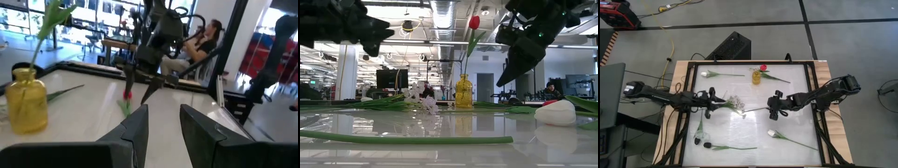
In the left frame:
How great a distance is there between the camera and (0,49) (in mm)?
3155

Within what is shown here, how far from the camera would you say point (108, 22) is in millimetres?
3675

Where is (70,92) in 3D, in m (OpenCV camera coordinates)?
(-0.274, 0.023, 0.512)

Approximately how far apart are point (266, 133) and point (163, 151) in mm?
2727

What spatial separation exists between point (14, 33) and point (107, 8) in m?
2.527

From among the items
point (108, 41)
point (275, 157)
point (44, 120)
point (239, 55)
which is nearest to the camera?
point (275, 157)

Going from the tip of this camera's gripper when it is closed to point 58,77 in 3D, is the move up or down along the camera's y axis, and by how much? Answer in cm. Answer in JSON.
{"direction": "up", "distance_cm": 5.0}

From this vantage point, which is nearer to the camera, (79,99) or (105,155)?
(105,155)

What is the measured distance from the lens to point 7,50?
3.253m

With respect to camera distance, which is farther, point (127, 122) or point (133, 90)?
point (133, 90)

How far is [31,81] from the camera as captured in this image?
298 millimetres

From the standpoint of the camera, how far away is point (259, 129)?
7.918 ft

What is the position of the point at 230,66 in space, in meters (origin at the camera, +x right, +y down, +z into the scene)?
(2.329, -0.564, 4.350)

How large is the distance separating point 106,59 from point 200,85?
146.8 centimetres

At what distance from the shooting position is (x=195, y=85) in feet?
2.608

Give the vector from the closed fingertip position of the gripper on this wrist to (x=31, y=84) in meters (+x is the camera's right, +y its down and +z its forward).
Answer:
(-0.248, -0.022, 0.187)

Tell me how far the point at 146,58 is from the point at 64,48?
4.686 m

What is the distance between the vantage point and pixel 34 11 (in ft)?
12.011

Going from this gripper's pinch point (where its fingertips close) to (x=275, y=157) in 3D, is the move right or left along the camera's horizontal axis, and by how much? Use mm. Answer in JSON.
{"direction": "right", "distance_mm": 20}

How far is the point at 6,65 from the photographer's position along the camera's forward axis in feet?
8.534

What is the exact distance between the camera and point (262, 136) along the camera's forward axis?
2.224 metres

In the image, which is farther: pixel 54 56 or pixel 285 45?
pixel 54 56

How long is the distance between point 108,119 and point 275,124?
337.0cm

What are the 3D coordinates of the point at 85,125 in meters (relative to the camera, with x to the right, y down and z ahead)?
(-0.162, 0.100, 0.374)

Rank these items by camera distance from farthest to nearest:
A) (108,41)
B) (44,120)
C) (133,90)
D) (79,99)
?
(108,41) > (133,90) > (79,99) > (44,120)

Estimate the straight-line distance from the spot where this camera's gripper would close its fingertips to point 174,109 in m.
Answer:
0.451

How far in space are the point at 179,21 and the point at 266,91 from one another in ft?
2.298
